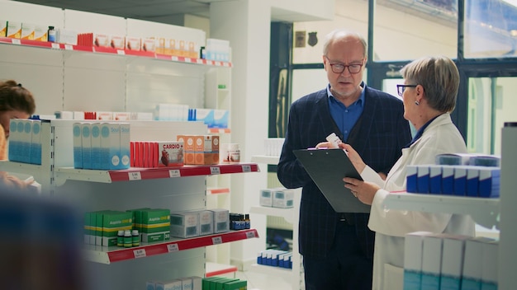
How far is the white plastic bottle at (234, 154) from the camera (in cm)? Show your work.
Opposite edges: (233, 143), (233, 162)
Actual size ≈ 12.8 cm
Size in the image = 162 − 143 = 19 px
Focal length ≈ 670 px
Depth = focal length × actual size / size in the image = 670 × 12.8 / 19 = 451.4 cm
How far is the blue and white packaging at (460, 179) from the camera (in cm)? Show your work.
Opposite edges: (460, 165), (459, 195)
Actual size ≈ 9.7 cm
Size in the image = √((460 − 459)² + (195 − 165)²) = 30 px
Depth = focal length × actual size / size in the image = 670 × 9.7 / 30 = 216.6 cm
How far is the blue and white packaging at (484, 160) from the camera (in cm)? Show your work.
Opposite edges: (468, 160), (500, 161)
Actual size ≈ 11.0 cm
Size in the image = √((500 − 468)² + (161 − 160)²) = 32 px
Depth = focal length × actual size / size in the image = 670 × 11.0 / 32 = 230.3 cm
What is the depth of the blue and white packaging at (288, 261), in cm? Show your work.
Opposite edges: (288, 252), (288, 268)
Actual size ≈ 14.5 cm
Size in the image = 268 − 252 = 16 px
Depth = focal length × actual size / size in the image = 670 × 14.5 / 16 = 607.2 cm
